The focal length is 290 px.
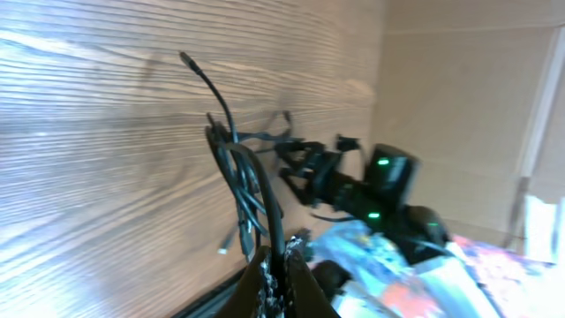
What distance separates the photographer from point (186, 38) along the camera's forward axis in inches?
14.09

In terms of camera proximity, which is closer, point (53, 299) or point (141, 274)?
point (53, 299)

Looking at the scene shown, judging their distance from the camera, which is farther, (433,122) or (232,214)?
(433,122)

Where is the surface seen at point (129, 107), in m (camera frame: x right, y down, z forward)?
(-0.172, -0.058, 0.318)

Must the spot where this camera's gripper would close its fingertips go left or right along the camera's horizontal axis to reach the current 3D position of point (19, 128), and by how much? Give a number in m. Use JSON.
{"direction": "left", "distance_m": 0.227}

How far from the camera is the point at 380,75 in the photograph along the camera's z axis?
3.099 ft

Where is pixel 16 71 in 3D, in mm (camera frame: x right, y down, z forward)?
(-223, -74, 237)

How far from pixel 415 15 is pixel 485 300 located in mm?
799

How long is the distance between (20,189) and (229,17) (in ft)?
1.043

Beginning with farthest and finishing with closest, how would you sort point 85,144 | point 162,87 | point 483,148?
point 483,148
point 162,87
point 85,144

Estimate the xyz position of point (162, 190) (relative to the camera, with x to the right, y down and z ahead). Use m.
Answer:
(-0.157, 0.040, 0.372)

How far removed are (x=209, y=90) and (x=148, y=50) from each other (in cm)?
9.7

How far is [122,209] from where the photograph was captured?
1.093 ft

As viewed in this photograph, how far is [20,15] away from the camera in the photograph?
234mm

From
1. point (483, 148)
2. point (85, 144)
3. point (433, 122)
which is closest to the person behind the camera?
point (85, 144)

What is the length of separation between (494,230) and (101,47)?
103.6 centimetres

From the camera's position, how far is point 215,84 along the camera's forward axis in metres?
0.409

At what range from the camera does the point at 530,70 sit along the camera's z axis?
73.9cm

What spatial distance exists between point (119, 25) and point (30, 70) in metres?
0.093

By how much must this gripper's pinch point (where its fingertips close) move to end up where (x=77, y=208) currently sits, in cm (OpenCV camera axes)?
(-21.2, 1.6, 19.9)

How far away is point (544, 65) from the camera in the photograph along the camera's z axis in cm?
72.4

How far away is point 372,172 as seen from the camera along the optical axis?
43.1 cm

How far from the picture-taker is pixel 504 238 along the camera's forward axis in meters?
0.834

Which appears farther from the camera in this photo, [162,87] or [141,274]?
[141,274]

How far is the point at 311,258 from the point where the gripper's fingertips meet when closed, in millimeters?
673

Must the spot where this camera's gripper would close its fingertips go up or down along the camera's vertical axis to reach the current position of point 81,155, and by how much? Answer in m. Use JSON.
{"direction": "up", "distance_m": 0.037}

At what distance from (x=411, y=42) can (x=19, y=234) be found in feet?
3.240
